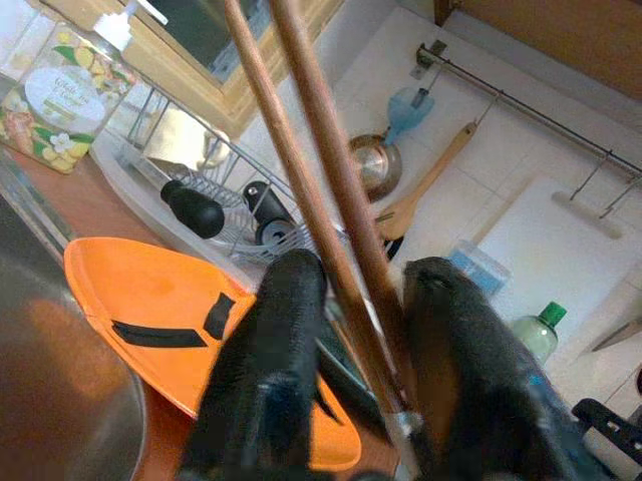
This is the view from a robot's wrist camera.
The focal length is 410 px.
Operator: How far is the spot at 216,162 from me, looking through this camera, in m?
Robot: I'd estimate 0.560 m.
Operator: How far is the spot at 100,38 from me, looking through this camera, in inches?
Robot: I'd estimate 14.7 in.
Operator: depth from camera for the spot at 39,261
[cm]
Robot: 26.9 cm from the camera.
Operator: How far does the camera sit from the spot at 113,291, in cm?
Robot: Estimated at 25.1 cm.
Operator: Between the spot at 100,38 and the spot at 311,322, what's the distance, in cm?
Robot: I'd say 41.6 cm.
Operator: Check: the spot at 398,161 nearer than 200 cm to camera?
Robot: yes
